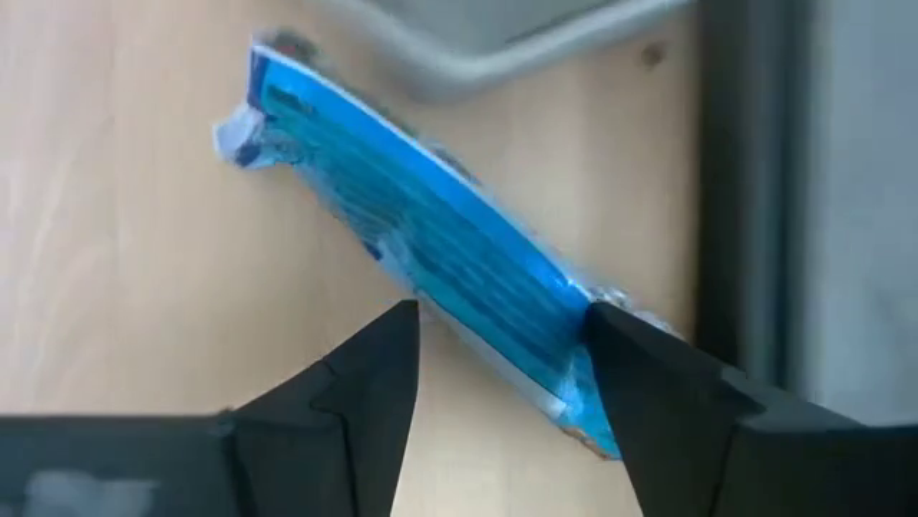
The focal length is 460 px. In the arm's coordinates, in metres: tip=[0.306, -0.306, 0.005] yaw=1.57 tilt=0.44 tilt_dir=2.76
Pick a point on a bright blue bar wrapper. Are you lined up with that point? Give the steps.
Bright blue bar wrapper: at (418, 216)
Going straight down, the gripper lands at: (503, 334)
Gap right in the picture ≈ -0.021 m
Gap up in the picture ≈ 0.025 m
Picture right, in the arm's axes = (cos(yaw), sin(yaw)) = (cos(1.57), sin(1.57)) = (0.001, 1.000)
Picture up, in the arm's axes = (-sin(yaw), cos(yaw)) = (-1.000, 0.001)
Move = gap right * picture right + gap up * picture up = -0.021 * (0.001, 1.000) + 0.025 * (-1.000, 0.001) = (-0.025, -0.021) m
Goal = tip + move = (0.306, -0.306) + (-0.025, -0.021) = (0.281, -0.327) m
Distance to move = sqrt((-0.025)^2 + (-0.021)^2) = 0.033 m
Lined up (within 0.02 m)? 0.033 >= 0.02, so no
